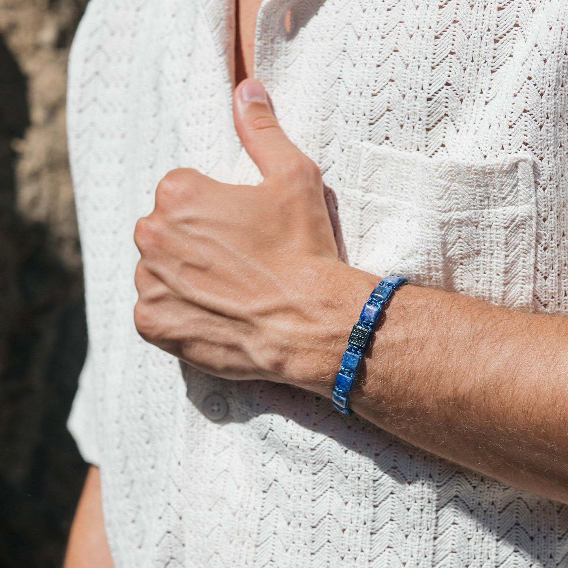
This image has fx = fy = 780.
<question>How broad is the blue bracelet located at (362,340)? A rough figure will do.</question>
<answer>9 millimeters</answer>
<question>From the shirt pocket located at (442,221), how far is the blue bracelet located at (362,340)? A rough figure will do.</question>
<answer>72 millimeters</answer>
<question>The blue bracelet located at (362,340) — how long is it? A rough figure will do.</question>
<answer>67 millimeters</answer>
